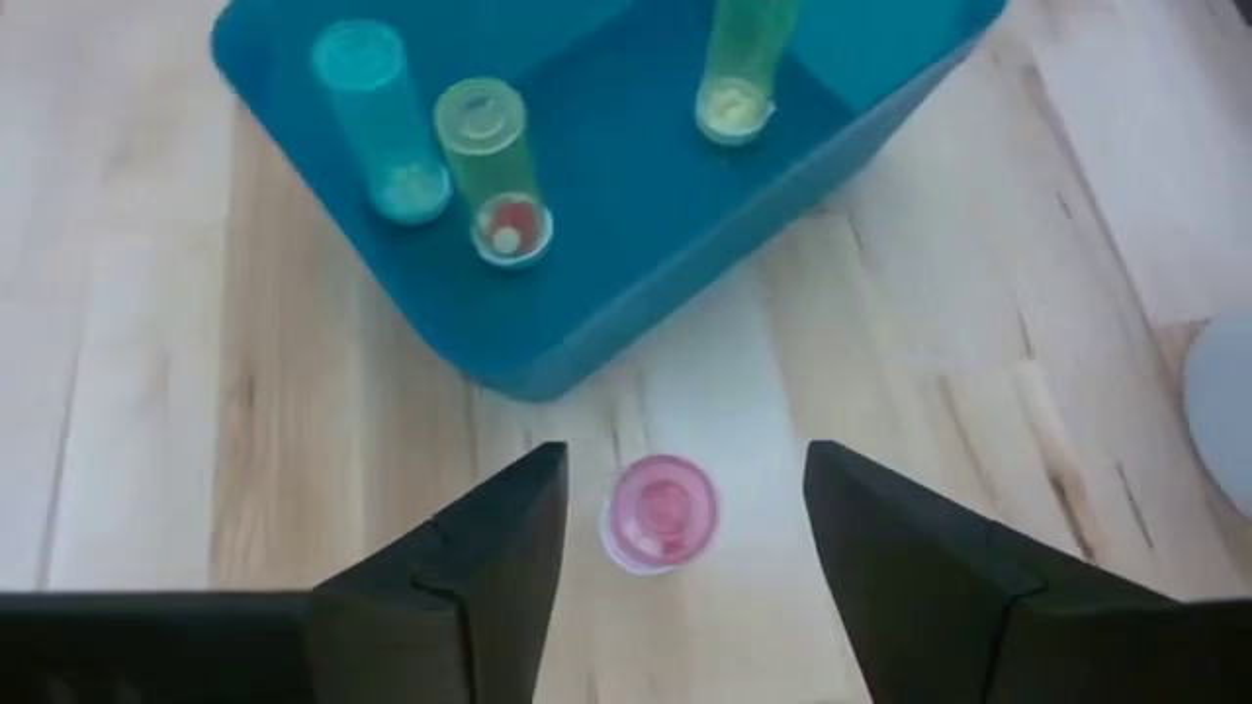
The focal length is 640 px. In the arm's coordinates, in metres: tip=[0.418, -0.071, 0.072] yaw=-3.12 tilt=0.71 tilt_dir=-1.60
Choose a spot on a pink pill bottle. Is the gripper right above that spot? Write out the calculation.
Pink pill bottle: pixel (662, 513)
Spot straight below the gripper: (675, 482)
Gap right in the picture: about -0.003 m
Gap up in the picture: about -0.007 m
Picture right, in the arm's axes = (cos(yaw), sin(yaw)) = (cos(-3.12), sin(-3.12)) = (-1.000, -0.022)
Picture up, in the arm's axes = (-sin(yaw), cos(yaw)) = (0.022, -1.000)
Move = gap right * picture right + gap up * picture up = -0.003 * (-1.000, -0.022) + (-0.007) * (0.022, -1.000) = (0.003, 0.007) m
New position = tip + move = (0.418, -0.071) + (0.003, 0.007) = (0.421, -0.064) m
Length of the move = sqrt(0.003^2 + 0.007^2) = 0.008 m
Lined up (within 0.02 m)? 0.008 < 0.02, so yes
